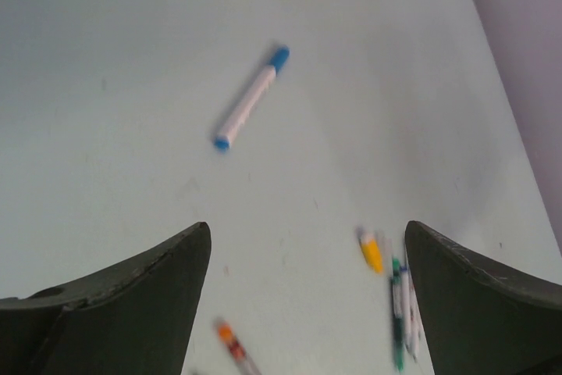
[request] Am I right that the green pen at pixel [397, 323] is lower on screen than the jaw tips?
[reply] Yes.
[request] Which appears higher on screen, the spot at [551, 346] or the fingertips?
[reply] The fingertips.
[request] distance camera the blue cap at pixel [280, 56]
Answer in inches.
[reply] 12.4 inches.
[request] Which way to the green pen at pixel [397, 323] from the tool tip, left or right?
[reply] Right.
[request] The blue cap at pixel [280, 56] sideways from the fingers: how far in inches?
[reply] Left 1.1 inches.
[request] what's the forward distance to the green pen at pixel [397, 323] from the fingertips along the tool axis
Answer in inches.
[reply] 1.3 inches.
